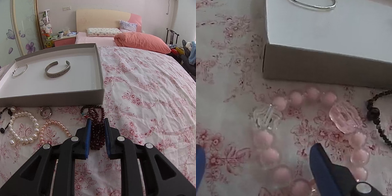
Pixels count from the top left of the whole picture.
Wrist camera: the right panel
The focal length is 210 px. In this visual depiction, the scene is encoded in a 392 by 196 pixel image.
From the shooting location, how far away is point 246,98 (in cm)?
14.6

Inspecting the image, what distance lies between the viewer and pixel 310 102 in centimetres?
15.6

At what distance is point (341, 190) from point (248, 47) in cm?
14.2

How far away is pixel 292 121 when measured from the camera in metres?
0.143

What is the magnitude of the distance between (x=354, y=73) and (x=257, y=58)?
8.1cm

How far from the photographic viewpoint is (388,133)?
0.153m

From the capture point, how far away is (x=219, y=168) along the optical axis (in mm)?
113

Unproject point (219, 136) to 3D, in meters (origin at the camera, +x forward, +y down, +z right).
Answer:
(0.125, 0.025, -0.047)

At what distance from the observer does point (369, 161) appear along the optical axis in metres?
0.137

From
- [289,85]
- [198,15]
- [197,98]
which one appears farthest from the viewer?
[198,15]

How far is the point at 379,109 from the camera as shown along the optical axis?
0.543ft

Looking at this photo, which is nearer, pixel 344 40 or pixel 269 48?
pixel 269 48

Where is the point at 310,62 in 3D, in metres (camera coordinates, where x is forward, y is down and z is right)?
(0.145, -0.025, 0.012)

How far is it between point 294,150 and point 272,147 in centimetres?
1.4

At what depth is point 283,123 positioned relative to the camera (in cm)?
14.1

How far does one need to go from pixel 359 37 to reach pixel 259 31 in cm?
11.1
